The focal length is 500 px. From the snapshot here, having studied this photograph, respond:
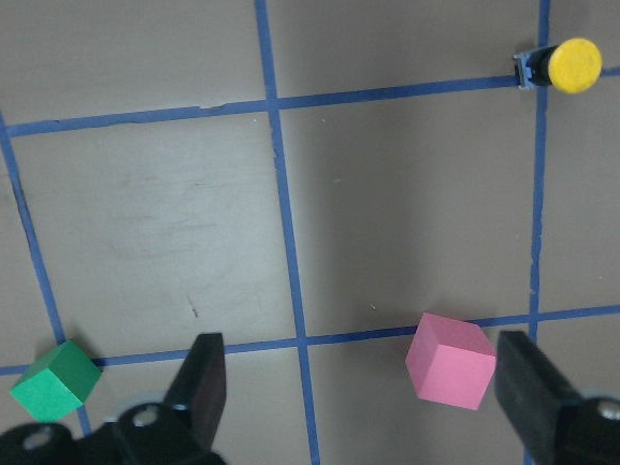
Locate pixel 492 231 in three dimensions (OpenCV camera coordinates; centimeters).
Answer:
(17.8, -0.1, 48.4)

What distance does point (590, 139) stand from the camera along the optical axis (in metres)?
0.46

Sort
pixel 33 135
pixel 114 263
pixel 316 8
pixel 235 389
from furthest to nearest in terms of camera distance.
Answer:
pixel 235 389
pixel 114 263
pixel 33 135
pixel 316 8

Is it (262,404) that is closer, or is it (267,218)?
(267,218)

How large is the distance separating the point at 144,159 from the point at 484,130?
1.013ft

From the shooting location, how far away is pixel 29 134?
17.60 inches

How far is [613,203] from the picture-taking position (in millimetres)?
477

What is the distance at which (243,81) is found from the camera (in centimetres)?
43.5

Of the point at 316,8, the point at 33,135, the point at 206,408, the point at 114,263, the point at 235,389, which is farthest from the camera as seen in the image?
the point at 235,389

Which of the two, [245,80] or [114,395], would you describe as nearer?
[245,80]

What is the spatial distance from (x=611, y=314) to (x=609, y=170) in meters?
0.16

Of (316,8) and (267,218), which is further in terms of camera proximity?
(267,218)

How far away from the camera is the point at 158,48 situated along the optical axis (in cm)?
42.5

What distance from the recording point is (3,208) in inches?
18.45

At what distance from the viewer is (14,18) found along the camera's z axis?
41.6 centimetres

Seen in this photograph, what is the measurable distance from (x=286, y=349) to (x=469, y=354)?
0.18m

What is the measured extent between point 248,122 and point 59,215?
197 mm

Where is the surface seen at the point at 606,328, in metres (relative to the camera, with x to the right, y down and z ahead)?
(0.312, 0.101, 0.521)

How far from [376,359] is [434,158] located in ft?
0.71

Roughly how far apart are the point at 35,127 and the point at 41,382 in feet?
0.77

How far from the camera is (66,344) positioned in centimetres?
50.9

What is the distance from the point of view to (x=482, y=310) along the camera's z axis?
512mm

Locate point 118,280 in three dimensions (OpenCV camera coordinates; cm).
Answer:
(-18.6, 4.7, 49.5)
